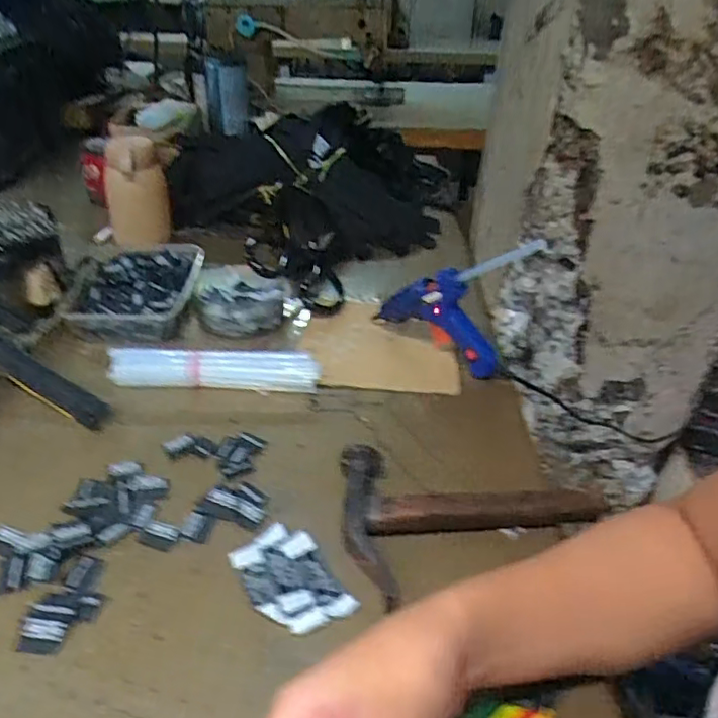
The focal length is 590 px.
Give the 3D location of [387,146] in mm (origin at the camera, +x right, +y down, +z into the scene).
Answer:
(48, -357, 996)

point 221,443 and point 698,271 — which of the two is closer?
point 221,443

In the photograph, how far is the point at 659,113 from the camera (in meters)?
0.467

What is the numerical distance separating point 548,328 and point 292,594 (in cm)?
38.9

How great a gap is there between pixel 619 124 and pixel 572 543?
13.05 inches

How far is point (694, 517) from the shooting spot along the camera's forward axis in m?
0.353

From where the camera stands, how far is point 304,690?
240 millimetres

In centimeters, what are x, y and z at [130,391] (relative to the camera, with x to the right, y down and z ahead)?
(-20.9, 3.0, 54.3)

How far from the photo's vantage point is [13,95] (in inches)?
43.98

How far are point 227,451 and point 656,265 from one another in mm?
414

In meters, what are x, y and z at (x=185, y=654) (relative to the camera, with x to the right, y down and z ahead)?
(-0.100, 0.170, 0.341)

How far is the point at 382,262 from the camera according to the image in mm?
806

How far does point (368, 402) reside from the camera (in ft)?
1.772

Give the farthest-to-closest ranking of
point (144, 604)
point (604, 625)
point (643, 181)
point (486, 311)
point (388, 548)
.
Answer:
point (486, 311) > point (643, 181) > point (388, 548) > point (144, 604) > point (604, 625)

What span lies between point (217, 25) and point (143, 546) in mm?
1630

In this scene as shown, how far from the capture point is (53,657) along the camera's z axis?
1.098 ft

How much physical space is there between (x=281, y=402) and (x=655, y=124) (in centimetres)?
39.1

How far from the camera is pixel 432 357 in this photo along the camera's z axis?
59.8 centimetres

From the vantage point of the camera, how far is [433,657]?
25.2 cm

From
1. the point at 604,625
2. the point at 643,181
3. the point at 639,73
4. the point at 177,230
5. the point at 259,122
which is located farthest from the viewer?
the point at 259,122

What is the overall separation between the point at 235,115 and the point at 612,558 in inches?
43.51

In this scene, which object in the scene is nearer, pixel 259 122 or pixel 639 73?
pixel 639 73

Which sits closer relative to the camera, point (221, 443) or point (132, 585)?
point (132, 585)
